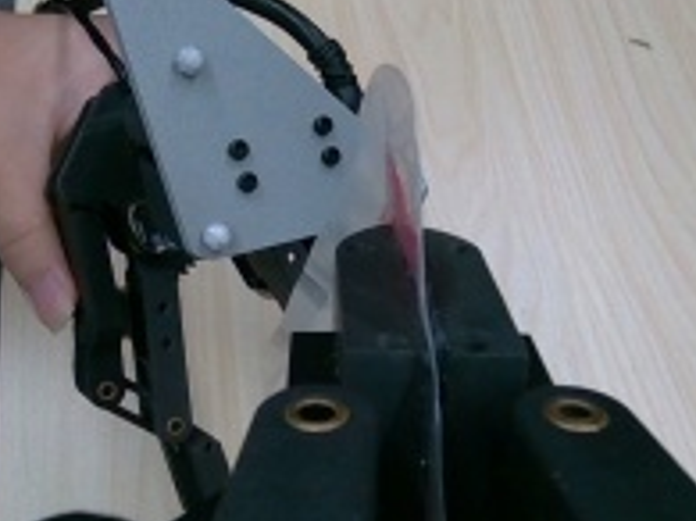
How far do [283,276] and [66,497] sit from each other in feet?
0.565

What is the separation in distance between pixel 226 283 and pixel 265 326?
2.9cm

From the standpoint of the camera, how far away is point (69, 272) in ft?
0.708

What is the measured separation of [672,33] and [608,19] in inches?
1.66

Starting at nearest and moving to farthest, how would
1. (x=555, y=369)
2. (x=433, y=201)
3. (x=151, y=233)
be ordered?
(x=151, y=233) < (x=555, y=369) < (x=433, y=201)

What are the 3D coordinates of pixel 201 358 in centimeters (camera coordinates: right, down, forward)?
(-6.8, 4.5, 35.9)

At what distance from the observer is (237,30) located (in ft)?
0.548

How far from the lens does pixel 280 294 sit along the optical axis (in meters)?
0.231

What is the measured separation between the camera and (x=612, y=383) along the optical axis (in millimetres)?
379

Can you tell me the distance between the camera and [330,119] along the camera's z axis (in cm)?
18.4

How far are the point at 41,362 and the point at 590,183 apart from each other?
0.299 meters

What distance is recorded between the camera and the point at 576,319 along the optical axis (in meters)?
0.392

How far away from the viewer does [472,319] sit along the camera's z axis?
0.290 ft

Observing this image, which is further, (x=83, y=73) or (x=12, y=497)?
(x=12, y=497)

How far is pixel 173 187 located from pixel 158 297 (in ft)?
0.173

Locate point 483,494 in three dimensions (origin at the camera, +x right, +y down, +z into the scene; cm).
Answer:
(1.4, 2.5, 8.2)

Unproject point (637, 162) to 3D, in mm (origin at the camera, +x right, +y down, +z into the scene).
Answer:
(164, -56, 442)

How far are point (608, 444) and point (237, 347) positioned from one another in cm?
30.4

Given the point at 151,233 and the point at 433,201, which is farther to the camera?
the point at 433,201

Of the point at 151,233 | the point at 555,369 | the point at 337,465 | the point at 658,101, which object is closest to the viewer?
the point at 337,465

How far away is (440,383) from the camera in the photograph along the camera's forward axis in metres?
0.082

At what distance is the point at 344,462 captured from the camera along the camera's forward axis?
6.7cm
